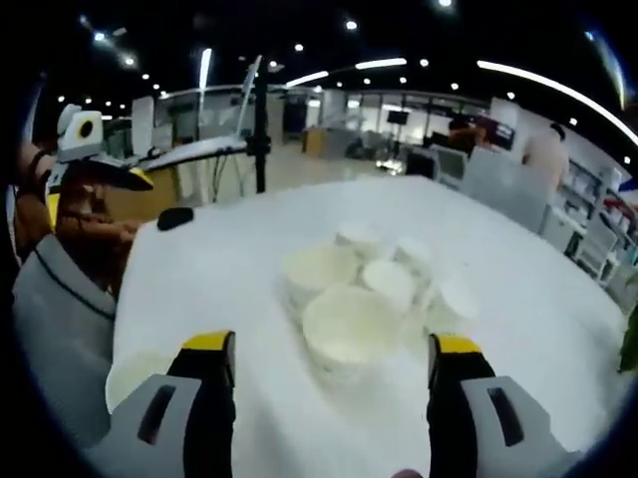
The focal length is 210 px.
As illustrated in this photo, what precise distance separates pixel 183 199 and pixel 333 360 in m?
2.081

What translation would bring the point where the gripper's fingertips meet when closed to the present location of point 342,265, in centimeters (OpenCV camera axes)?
(0.1, -3.2, 7.9)

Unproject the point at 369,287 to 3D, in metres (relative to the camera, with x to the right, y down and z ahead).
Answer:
(0.035, 0.039, 0.179)

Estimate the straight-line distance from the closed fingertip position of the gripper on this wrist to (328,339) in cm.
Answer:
1.9

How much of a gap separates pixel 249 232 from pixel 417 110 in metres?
5.731

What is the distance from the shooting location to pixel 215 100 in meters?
4.263

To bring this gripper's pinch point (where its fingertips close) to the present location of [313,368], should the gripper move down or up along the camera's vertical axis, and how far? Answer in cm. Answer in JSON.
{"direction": "down", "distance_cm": 7.2}

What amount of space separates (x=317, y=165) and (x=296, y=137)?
1.825 m

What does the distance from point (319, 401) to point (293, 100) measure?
20.626ft

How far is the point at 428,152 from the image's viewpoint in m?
3.635

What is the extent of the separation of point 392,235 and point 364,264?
244mm

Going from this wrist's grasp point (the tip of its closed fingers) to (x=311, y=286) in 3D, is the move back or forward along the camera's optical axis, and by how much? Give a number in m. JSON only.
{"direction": "forward", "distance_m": 0.051}

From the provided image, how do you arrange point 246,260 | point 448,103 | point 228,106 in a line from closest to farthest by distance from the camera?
point 246,260, point 448,103, point 228,106

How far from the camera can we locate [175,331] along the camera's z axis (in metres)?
0.189

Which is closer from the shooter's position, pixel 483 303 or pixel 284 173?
pixel 483 303

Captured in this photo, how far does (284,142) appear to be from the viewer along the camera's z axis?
5383mm

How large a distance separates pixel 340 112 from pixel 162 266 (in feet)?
19.360

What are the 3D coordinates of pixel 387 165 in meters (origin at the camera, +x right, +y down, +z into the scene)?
(1.329, -1.760, 4.533)

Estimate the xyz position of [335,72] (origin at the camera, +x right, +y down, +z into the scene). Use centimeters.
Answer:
(14.9, -435.2, 411.9)

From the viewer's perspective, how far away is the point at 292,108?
4946mm

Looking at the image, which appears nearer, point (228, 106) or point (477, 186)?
point (477, 186)

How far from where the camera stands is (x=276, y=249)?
354 mm

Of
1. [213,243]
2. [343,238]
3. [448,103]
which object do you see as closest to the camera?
[343,238]

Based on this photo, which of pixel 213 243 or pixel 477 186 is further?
pixel 477 186

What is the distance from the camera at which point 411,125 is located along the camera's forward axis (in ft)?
14.827

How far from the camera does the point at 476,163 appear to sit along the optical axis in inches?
30.86

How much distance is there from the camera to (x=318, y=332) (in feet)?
0.460
